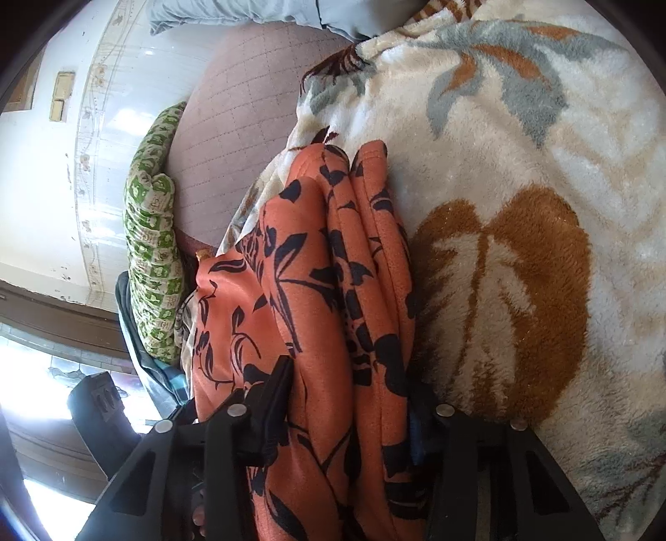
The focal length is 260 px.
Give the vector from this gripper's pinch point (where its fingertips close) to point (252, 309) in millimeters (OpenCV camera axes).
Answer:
(-58, -26, 35)

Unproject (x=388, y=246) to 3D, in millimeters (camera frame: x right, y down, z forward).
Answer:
(20, -18, 99)

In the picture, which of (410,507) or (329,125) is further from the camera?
(329,125)

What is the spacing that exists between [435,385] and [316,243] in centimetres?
8.2

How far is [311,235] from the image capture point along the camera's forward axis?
0.103 m

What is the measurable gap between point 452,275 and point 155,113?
30.60 inches

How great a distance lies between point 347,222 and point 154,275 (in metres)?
0.496

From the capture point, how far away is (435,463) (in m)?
0.063

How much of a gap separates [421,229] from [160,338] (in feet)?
2.129

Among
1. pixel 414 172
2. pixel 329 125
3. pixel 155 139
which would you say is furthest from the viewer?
pixel 155 139

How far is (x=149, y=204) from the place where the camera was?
1.061 feet

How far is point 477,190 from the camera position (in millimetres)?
99

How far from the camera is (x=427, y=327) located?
0.377ft

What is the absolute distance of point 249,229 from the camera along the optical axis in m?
0.291

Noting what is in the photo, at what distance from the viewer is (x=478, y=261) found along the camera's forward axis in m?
0.098

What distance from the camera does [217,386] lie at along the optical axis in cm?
17.8

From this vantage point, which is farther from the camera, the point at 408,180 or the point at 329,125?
the point at 329,125

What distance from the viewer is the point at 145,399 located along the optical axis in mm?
906

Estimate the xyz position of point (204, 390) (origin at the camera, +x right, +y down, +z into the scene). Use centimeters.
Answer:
(-11.5, 8.4, 18.7)

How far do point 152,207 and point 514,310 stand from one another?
48.1 cm

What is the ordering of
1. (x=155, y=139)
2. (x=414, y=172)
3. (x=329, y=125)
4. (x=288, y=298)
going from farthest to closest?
(x=155, y=139) > (x=329, y=125) > (x=414, y=172) > (x=288, y=298)

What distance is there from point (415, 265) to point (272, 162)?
246 millimetres

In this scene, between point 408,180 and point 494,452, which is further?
point 408,180

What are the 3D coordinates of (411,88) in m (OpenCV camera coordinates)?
(0.053, -0.147, 0.134)

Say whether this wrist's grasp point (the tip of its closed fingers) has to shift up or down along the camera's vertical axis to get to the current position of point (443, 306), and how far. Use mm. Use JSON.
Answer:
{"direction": "up", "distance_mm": 31}

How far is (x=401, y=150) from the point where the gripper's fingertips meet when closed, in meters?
0.134

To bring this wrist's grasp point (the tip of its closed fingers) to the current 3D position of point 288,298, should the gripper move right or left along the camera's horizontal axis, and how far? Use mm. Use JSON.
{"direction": "left", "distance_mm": 20}
